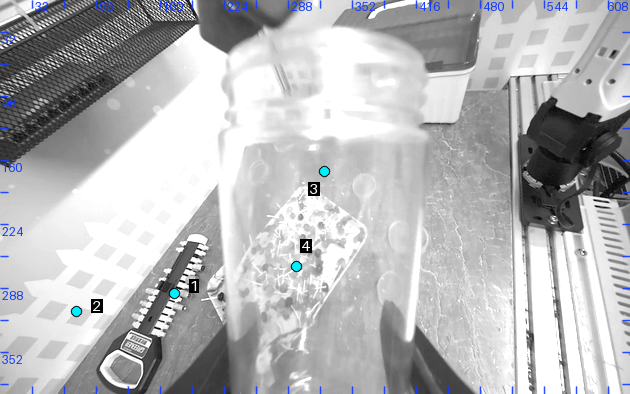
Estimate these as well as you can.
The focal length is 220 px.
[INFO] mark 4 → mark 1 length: 21.5 in.
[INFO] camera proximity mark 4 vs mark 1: Mark 4.
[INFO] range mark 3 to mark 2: 27.8 in.
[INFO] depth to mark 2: 18.5 in.
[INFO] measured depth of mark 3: 2.2 in.
